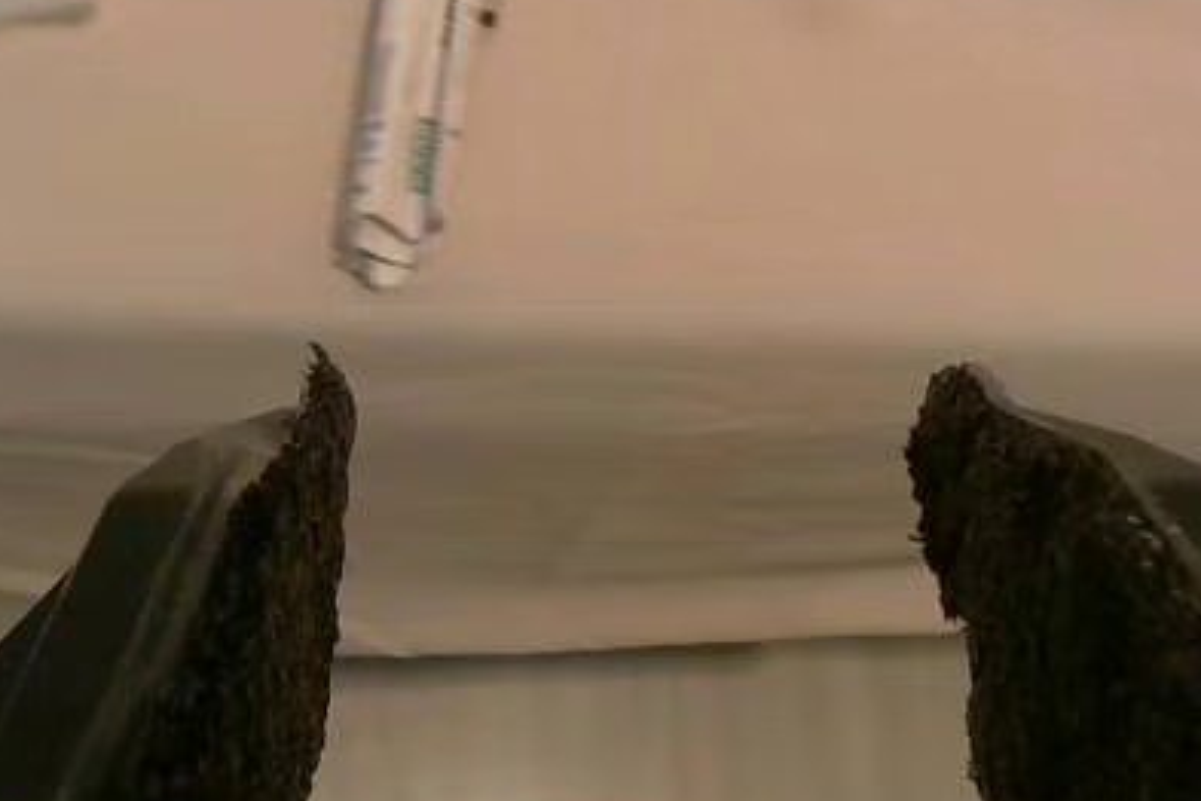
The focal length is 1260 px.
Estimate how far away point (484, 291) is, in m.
0.34
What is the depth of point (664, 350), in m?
0.36
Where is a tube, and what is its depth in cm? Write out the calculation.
Location: (420, 56)
Edge pixels: (360, 55), (469, 74)
Span in the image = sqrt((469 - 360)^2 + (74 - 55)^2) = 111 px
Actual span ≈ 3.1 cm
Distance from the camera = focal length * actual span / span in the image = 1260 * 3.1 / 111 = 35.2 cm
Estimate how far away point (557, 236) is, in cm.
34.7
